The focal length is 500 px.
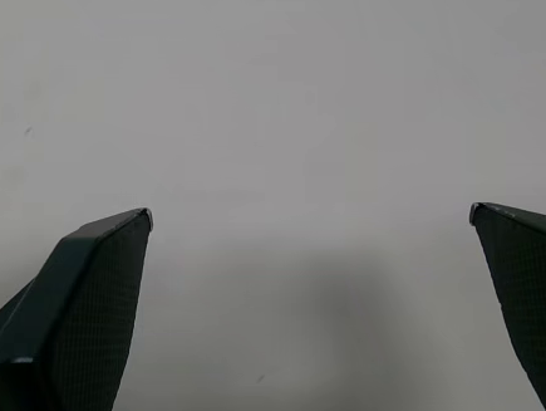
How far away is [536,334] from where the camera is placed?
8.2 cm

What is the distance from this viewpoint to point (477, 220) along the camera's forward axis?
107mm

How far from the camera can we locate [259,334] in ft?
0.44

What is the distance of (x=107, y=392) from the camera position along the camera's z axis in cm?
7.7

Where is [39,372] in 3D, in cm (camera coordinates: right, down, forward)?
(-2.8, 2.0, 5.9)

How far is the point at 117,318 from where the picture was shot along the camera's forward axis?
82mm

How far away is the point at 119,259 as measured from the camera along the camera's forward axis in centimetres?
8.4

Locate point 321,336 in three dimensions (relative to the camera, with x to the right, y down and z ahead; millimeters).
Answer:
(13, 35, 136)

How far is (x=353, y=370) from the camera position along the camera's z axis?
0.13 metres

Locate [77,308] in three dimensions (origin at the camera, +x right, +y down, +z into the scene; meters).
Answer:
(-0.027, 0.014, 0.067)

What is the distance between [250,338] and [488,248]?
0.06 meters

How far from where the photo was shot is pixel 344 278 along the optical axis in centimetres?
14.6

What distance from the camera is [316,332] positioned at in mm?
137
